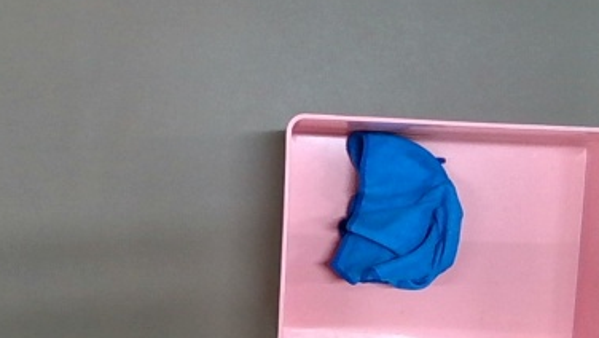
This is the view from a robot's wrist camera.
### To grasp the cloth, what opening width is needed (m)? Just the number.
0.108

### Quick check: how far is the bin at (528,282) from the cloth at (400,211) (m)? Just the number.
0.167

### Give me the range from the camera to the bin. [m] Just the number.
0.626

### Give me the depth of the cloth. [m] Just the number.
0.581

